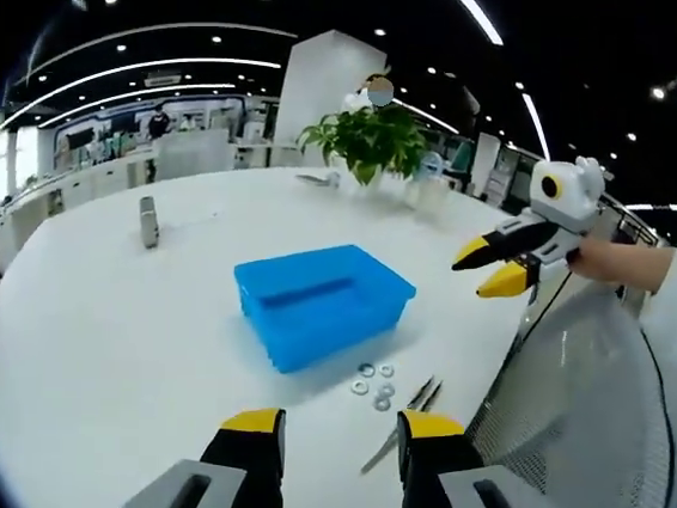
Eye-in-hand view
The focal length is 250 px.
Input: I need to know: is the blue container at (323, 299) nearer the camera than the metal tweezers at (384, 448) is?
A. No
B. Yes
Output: A
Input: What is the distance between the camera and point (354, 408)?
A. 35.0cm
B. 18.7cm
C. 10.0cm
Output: B
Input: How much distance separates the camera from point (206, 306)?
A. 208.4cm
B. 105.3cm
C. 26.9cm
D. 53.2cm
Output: C
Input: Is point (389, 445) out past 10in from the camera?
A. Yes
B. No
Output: B
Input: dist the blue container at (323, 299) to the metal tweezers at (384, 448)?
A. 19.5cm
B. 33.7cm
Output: A
